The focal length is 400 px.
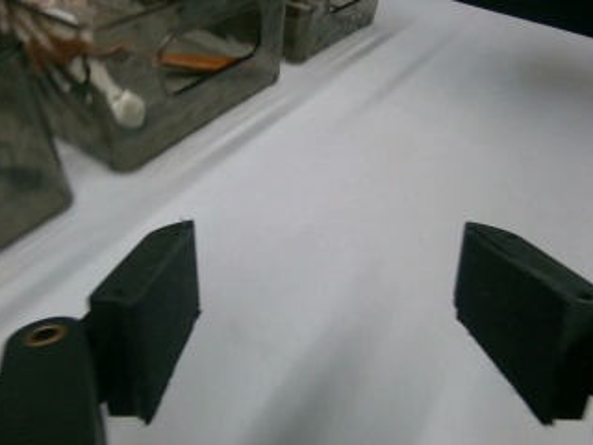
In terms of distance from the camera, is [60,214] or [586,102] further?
[586,102]

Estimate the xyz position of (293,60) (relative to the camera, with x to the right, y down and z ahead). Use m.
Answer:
(-0.002, -0.130, 0.321)

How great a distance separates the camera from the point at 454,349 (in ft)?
0.539

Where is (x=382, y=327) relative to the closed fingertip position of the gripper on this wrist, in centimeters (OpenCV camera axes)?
(2.7, 3.7, 5.5)

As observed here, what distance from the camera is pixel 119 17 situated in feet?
0.537

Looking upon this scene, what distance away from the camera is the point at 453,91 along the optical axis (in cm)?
32.3

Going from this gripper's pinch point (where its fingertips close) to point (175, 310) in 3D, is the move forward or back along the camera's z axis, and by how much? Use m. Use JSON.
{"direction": "back", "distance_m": 0.030}

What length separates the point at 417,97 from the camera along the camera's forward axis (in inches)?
12.15

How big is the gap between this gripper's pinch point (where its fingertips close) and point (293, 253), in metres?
0.077

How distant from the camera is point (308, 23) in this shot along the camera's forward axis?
0.302 meters

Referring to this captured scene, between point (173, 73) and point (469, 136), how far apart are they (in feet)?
0.694

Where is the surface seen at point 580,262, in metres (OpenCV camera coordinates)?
(0.148, 0.021, 0.208)

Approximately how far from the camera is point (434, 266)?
19.4 centimetres

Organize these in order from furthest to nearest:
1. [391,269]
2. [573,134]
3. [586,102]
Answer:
[586,102], [573,134], [391,269]

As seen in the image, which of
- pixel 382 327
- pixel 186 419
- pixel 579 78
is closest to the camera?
pixel 186 419

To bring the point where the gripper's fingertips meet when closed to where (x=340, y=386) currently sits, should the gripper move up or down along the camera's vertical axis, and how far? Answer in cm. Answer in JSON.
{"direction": "down", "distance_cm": 5.4}

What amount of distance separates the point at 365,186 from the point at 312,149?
4.2 centimetres

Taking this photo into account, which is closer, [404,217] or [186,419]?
[186,419]

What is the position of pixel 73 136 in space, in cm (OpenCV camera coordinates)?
(-12.0, -4.6, 21.2)

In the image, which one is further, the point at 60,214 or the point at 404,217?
the point at 404,217

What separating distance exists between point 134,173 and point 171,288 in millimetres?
150

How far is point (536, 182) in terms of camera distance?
25.2 cm

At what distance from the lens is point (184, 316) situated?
8.8 centimetres

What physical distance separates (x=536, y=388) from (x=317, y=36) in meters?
0.311

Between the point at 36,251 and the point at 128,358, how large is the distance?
0.442ft

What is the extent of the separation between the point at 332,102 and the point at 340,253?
138 millimetres

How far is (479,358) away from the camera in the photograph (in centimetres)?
16.3
